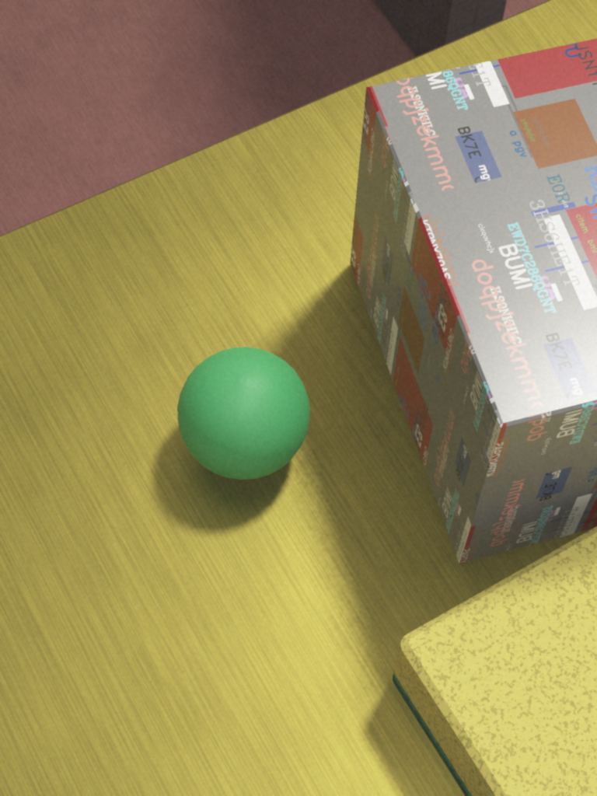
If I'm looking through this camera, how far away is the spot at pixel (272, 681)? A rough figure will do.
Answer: Roughly 17 in
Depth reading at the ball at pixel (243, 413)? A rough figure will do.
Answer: Roughly 17 in
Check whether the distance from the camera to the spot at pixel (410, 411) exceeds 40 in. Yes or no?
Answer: No
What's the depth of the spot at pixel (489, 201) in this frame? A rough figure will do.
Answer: Roughly 16 in
